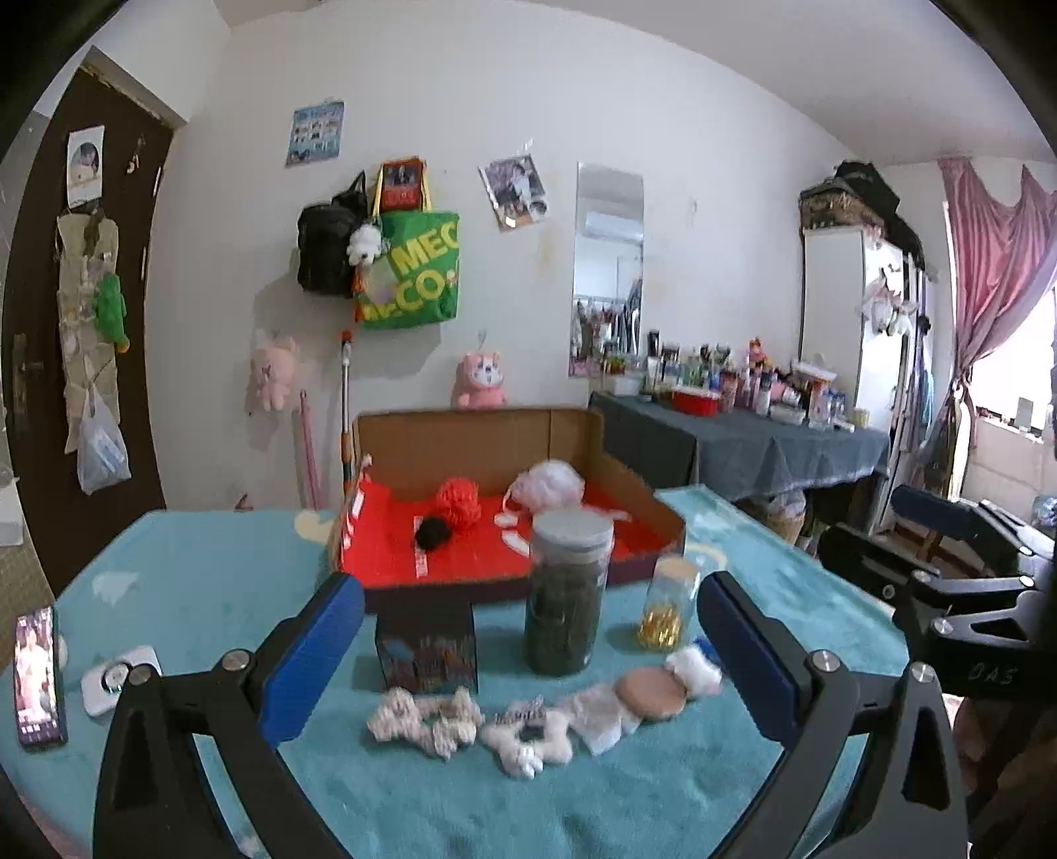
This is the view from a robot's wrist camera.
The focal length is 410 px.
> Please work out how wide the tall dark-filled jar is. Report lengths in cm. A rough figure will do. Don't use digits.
Five centimetres.
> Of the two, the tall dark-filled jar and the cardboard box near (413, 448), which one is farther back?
The cardboard box.
